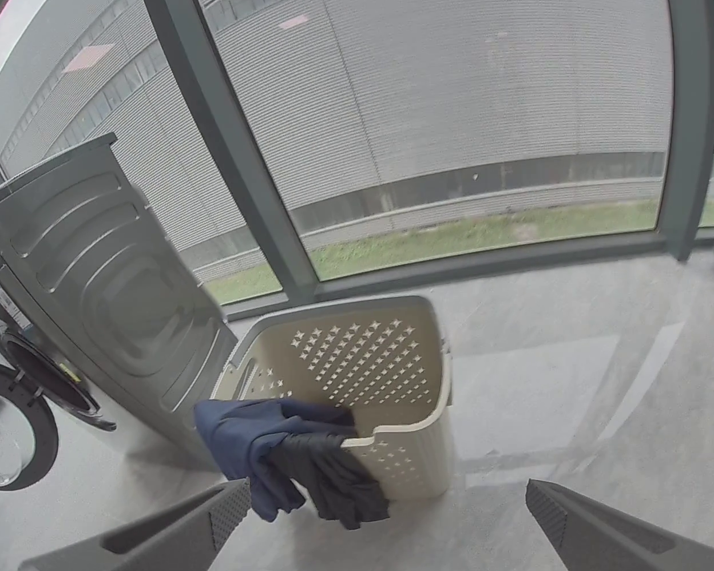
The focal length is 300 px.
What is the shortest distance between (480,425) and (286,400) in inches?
17.22

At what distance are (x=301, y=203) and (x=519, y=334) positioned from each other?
84.6 cm

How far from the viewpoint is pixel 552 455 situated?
47.7cm

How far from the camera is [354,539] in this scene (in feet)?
1.547

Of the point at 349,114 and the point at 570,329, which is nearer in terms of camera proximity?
the point at 570,329

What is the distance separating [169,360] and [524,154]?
1.184 metres

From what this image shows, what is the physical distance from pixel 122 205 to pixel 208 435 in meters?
0.566

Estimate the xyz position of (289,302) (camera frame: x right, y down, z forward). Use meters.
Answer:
(-0.282, 0.068, 1.232)

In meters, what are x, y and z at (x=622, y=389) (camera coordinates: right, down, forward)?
(0.636, 0.228, 0.522)

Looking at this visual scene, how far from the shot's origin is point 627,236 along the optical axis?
906 mm

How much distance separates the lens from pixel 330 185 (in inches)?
40.24

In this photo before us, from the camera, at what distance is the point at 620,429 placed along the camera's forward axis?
1.482 feet

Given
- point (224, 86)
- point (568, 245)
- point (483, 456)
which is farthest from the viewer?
point (568, 245)

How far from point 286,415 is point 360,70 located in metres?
0.927

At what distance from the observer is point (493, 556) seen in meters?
0.364

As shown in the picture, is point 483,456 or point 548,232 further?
point 548,232

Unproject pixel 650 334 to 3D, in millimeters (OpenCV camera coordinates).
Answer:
(826, 107, 600)

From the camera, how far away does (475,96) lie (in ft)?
2.607

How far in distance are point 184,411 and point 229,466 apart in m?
0.375

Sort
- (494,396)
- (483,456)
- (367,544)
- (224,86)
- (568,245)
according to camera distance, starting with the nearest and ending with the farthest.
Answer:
(367,544) < (483,456) < (494,396) < (224,86) < (568,245)

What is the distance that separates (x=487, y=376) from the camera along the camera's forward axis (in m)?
0.697

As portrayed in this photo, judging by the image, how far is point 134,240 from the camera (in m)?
0.612

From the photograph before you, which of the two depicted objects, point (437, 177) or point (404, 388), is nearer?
point (404, 388)
